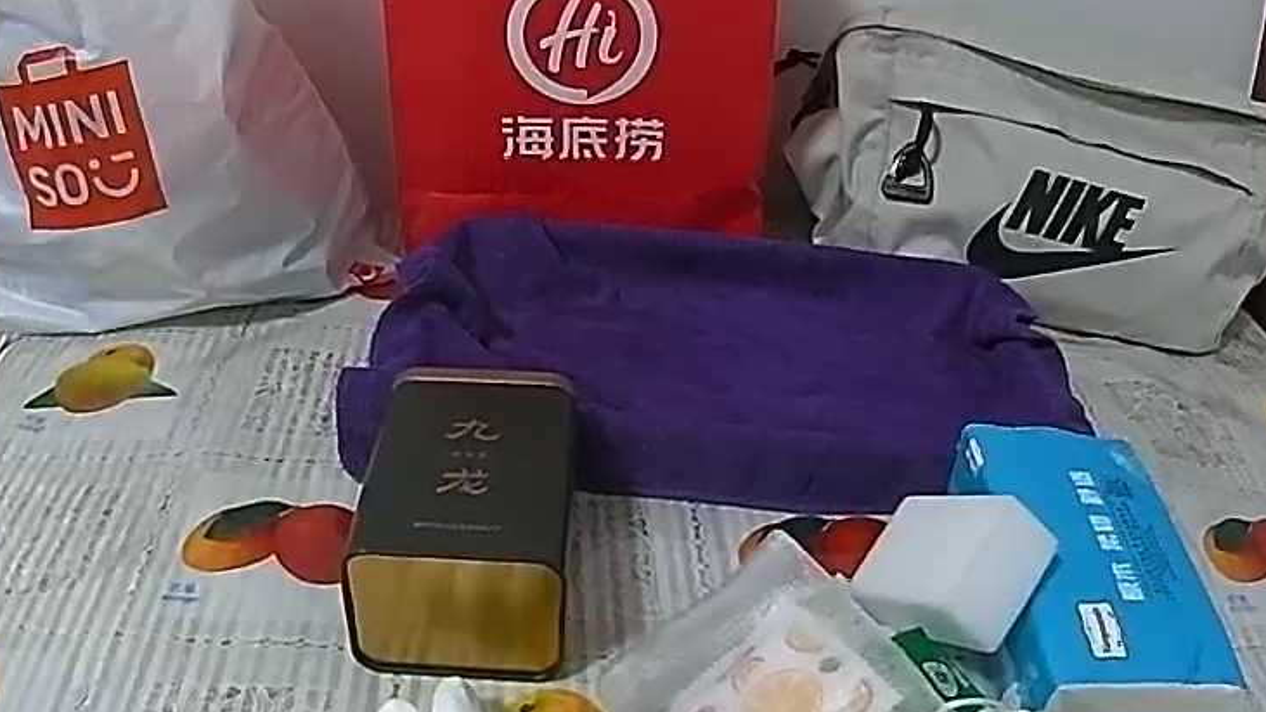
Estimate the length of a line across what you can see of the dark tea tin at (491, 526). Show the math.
True size ≈ 7.9 cm
Opposite edges: (351, 519), (569, 530)
Size in the image = √((569 - 351)² + (530 - 519)²) = 218 px
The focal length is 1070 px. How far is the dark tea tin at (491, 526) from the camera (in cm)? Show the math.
Distance = focal length · true size / size in the image = 1070 · 7.9 / 218 = 38.8 cm
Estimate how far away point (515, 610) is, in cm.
38.3
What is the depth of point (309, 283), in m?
0.62
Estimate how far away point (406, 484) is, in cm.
39.9
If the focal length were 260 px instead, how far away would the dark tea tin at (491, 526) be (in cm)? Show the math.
Distance = focal length · true size / size in the image = 260 · 7.9 / 218 = 9.4 cm
